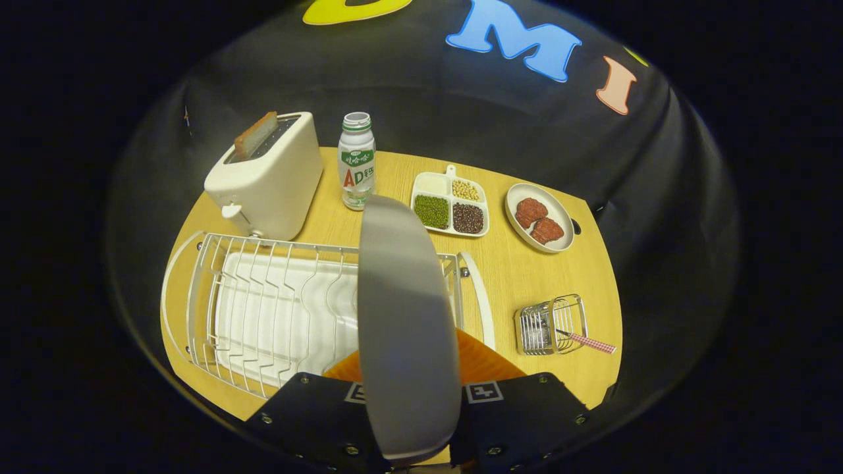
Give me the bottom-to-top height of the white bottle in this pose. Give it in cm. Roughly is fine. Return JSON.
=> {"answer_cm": 19}
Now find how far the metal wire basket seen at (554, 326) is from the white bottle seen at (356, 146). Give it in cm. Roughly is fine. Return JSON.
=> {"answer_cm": 36}
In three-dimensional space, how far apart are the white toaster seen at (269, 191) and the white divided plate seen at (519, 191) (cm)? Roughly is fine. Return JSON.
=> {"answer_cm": 49}
